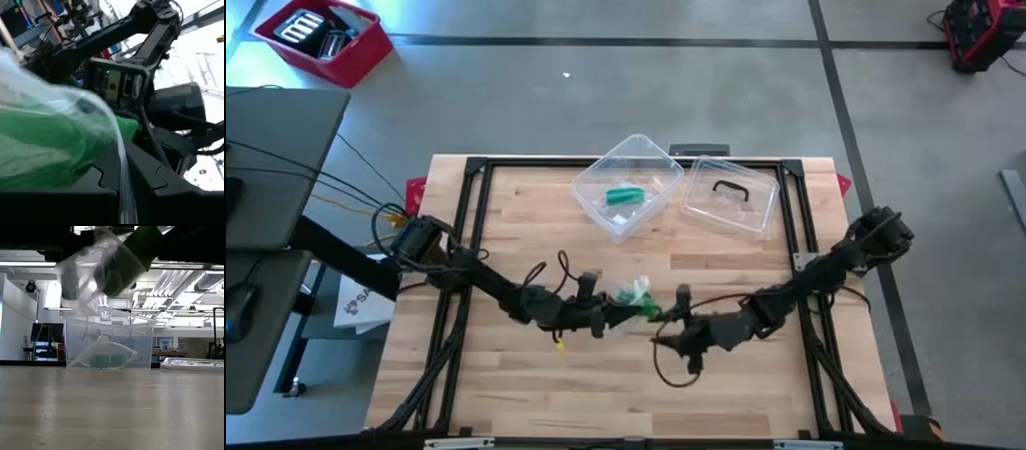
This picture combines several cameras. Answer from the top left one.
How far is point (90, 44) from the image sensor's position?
48.5 cm

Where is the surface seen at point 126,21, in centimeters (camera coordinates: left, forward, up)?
(-3.3, 47.5, 21.0)

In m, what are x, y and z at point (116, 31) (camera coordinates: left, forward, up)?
(-0.009, 0.478, 0.190)

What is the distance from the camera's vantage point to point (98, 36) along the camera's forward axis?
48.3 centimetres

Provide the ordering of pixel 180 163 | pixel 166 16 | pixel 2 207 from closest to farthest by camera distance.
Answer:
pixel 2 207
pixel 180 163
pixel 166 16

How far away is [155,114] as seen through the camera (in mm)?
261

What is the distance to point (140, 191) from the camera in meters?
0.069

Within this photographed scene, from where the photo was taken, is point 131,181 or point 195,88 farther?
point 195,88

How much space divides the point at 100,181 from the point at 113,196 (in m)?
0.028

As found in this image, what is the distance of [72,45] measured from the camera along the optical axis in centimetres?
49.7

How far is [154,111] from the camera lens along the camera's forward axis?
26.1 centimetres

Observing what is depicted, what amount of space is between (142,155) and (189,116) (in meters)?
0.189

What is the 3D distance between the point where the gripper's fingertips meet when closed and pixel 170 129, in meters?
0.171

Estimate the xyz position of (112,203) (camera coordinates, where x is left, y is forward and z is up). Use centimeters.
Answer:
(0.0, 3.5, -1.6)

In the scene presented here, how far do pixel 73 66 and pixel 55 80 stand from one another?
6.3 cm

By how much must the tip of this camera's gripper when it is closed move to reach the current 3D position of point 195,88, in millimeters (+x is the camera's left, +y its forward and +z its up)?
(-102, 150, 50)

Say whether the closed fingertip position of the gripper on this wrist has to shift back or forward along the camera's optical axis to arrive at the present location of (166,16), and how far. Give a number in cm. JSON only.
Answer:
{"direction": "forward", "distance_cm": 30.4}

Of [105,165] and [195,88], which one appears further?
[195,88]

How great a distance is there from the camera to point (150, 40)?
1.243 ft

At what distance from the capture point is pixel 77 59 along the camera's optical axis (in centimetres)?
49.4

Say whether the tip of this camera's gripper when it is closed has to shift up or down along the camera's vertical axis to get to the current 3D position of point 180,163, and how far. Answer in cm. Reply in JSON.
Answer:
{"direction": "down", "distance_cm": 3.3}

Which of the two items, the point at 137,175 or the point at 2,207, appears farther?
the point at 137,175

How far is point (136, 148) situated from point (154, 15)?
422mm

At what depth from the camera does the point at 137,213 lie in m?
0.075

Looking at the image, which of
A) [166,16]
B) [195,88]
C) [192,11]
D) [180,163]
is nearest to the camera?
[180,163]

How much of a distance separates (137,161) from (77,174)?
52mm
